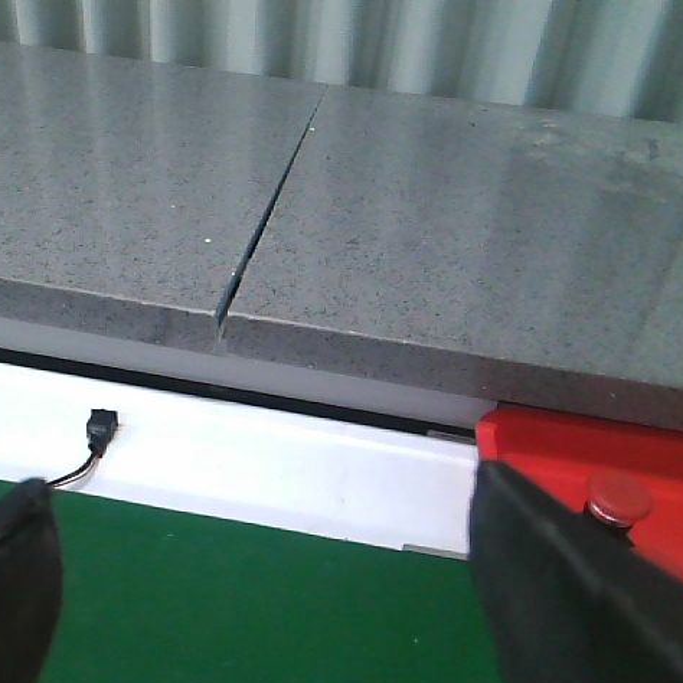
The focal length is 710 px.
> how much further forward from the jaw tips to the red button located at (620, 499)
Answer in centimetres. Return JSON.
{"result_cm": 27.4}
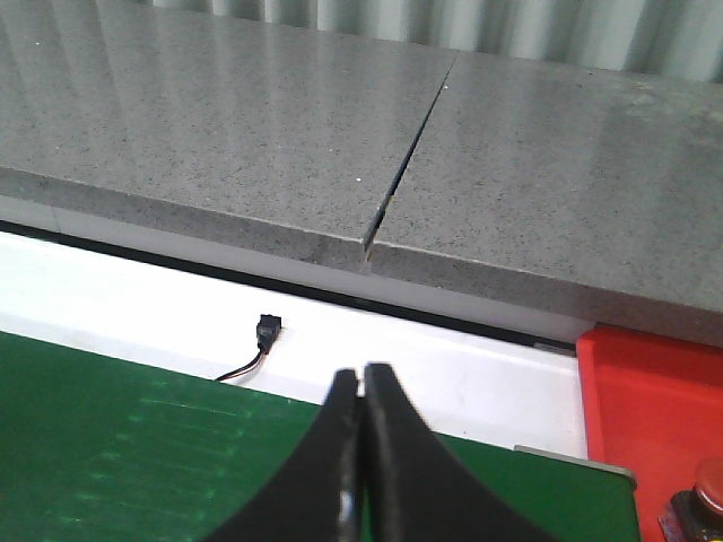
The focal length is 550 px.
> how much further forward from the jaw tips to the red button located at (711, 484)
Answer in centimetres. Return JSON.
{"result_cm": 18.9}
